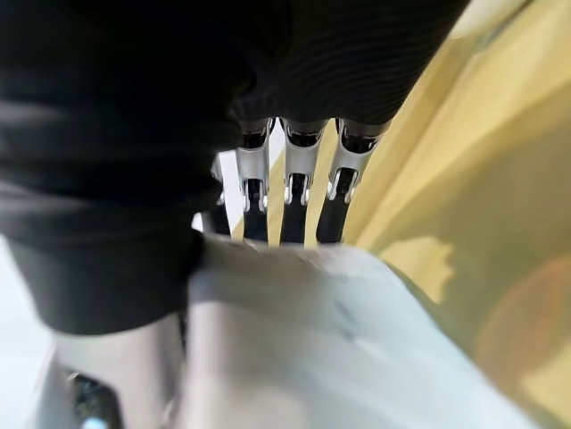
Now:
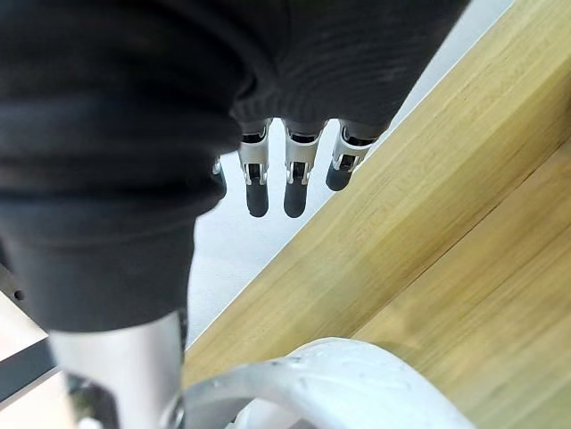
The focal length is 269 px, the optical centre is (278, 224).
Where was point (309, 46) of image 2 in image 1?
on the gripper
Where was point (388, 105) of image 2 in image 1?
on the gripper
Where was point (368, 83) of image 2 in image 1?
on the gripper
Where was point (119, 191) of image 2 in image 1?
on the gripper
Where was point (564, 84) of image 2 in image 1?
out of view
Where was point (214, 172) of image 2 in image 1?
on the gripper
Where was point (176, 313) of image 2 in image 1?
on the gripper
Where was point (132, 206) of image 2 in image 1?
on the gripper
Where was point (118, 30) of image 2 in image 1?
on the gripper
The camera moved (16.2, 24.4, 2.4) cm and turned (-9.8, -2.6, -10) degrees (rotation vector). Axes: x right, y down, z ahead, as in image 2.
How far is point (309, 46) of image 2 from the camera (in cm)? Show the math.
Same point in image 1: it moves with the camera, so can't triangulate
Depth by eye ≈ 5.1 cm
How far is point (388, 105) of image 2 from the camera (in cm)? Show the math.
Same point in image 1: it moves with the camera, so can't triangulate
Depth by eye ≈ 7.4 cm
